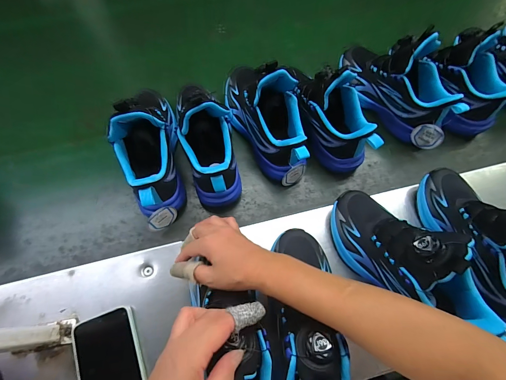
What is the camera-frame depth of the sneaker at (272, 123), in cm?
46.2
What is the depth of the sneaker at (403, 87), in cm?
49.2
